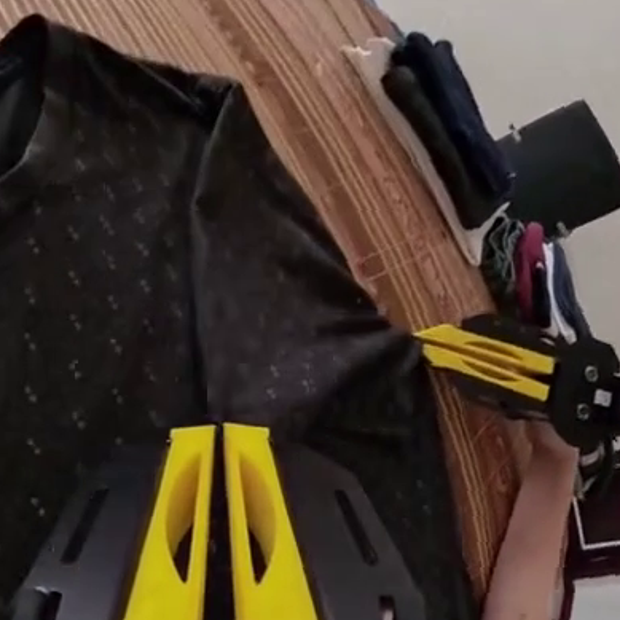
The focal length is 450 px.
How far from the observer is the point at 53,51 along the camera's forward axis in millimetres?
233

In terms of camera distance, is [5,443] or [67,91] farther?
[67,91]

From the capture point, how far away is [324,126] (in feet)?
1.600

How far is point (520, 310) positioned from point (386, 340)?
0.446 metres

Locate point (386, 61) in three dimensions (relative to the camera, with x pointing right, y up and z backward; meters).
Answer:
(0.123, 0.368, -0.632)

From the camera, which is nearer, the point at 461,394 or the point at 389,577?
the point at 389,577

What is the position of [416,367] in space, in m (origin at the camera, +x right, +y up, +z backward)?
(0.107, -0.053, -0.444)

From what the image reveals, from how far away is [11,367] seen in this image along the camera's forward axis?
0.148 metres

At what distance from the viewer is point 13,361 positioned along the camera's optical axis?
0.150 m

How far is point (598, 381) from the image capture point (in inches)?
17.31

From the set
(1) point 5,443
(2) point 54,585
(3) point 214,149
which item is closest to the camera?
(2) point 54,585

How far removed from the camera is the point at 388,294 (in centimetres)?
46.9

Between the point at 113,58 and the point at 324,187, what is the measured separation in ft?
0.800

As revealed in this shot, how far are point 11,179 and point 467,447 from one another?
0.498m

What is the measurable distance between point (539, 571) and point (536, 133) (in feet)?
8.062

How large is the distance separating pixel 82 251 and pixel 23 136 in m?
0.078

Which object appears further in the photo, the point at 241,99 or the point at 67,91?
the point at 241,99

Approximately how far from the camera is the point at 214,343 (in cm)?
24.9

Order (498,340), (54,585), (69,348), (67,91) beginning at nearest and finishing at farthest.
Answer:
(54,585), (69,348), (67,91), (498,340)

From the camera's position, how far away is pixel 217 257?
0.280 m

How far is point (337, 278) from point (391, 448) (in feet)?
0.482

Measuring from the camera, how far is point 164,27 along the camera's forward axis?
1.279ft

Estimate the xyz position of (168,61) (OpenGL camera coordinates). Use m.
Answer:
(-0.113, 0.229, -0.369)
